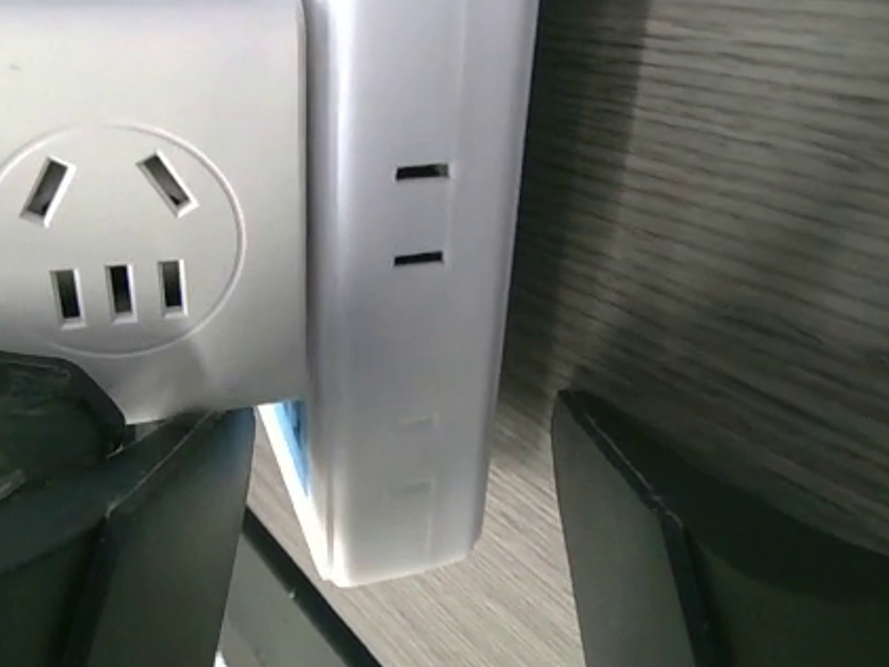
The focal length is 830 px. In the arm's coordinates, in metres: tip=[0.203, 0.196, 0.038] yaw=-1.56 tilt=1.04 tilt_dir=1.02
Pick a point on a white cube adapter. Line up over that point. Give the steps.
White cube adapter: at (28, 146)
Going straight down, the gripper lands at: (399, 404)
Error right in the picture ≈ 0.010 m (measured in the arm's xy plane; from this camera angle, the point appears left of the landing spot)
Error up in the picture ≈ 0.055 m
Picture right, in the arm's axes = (cos(yaw), sin(yaw)) = (cos(-1.56), sin(-1.56)) = (0.011, -1.000)
Picture up, in the arm's axes = (-sin(yaw), cos(yaw)) = (1.000, 0.011)
Move = error right * picture right + error up * picture up = 0.010 * (0.011, -1.000) + 0.055 * (1.000, 0.011) = (0.055, -0.009) m
New position = tip + move = (0.203, 0.196) + (0.055, -0.009) = (0.258, 0.187) m
Distance to move = sqrt(0.055^2 + (-0.009)^2) = 0.056 m
Lined up before the move (within 0.02 m)? 0.056 >= 0.02, so no
